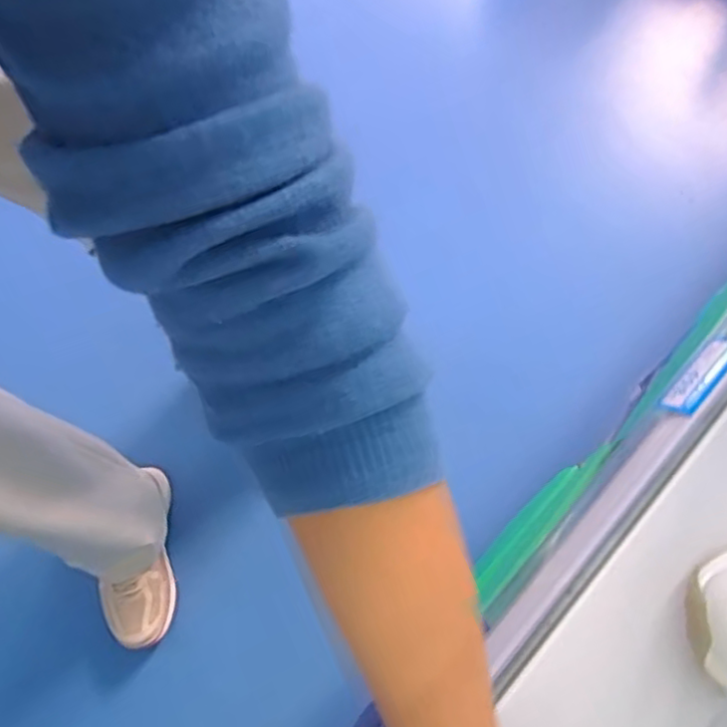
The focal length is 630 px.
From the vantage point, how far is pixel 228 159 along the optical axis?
0.17 metres

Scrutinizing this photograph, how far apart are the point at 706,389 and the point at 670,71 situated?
46.25 inches

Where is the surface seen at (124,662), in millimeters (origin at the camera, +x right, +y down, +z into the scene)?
(-345, 443, 962)

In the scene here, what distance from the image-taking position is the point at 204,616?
1.00 m

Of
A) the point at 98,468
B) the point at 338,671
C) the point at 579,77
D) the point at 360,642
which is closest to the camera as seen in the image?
the point at 360,642

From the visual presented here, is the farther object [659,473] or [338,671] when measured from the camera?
[338,671]

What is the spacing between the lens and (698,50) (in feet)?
4.23

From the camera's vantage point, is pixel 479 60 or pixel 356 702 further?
pixel 479 60

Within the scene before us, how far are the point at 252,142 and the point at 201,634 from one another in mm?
966

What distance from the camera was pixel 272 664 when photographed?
3.201ft

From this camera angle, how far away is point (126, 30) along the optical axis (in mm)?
160

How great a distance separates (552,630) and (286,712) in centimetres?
71.0

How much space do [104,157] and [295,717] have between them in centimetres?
96.2

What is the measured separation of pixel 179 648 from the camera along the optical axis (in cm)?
98.0

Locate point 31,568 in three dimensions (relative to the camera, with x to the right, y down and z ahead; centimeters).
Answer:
(-48.2, 30.4, 98.6)

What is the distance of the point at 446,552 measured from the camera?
24.1 centimetres

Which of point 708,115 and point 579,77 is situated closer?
point 708,115

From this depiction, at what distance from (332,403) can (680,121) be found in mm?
1345

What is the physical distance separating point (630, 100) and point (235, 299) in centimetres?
141.0

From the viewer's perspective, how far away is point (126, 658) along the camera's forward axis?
966 mm

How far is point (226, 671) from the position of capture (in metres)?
0.97

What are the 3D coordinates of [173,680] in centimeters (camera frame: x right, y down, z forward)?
(-27.6, 47.3, 95.8)

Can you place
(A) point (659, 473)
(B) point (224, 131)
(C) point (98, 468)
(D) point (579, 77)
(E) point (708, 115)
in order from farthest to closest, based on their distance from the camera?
(D) point (579, 77) → (E) point (708, 115) → (C) point (98, 468) → (A) point (659, 473) → (B) point (224, 131)
